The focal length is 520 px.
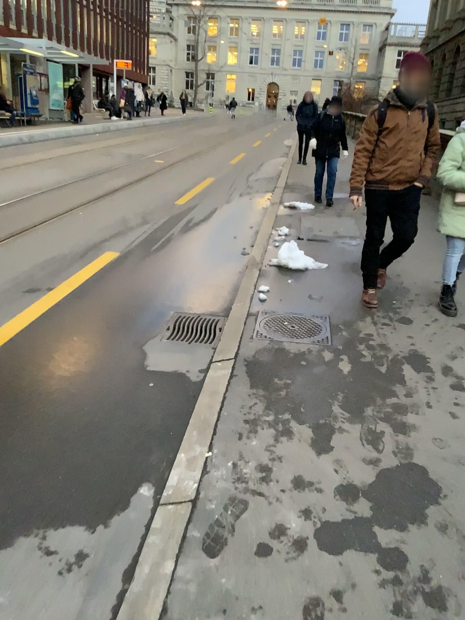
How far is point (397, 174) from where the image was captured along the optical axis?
3.69m

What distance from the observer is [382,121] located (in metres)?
3.67

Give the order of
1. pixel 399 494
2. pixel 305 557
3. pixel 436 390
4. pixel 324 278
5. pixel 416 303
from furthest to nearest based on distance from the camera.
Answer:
pixel 324 278
pixel 416 303
pixel 436 390
pixel 399 494
pixel 305 557

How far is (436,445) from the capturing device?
2.33 m

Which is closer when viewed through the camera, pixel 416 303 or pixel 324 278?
pixel 416 303

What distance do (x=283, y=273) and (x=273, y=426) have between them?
2.42 meters

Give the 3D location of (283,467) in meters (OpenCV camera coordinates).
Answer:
(0.22, 0.69, 2.18)

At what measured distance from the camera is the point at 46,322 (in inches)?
146

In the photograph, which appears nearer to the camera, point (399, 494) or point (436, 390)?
point (399, 494)

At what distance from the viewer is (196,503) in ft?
6.47

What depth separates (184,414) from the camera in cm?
266

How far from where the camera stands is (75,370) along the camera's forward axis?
3057 mm

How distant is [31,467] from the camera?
224 cm

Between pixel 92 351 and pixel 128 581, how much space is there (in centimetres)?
179

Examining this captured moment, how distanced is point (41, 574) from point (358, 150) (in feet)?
10.7

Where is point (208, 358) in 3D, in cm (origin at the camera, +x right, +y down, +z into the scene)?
(-15, 35, 327)

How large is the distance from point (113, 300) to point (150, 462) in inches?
82.4

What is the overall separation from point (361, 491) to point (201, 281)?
292cm

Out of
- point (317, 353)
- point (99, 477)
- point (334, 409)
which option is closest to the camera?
point (99, 477)

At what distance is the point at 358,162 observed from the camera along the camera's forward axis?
12.4 feet

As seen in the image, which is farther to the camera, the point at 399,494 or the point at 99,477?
the point at 99,477

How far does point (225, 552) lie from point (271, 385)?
1178 millimetres

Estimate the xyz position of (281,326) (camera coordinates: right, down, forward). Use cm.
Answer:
(35, 17, 360)
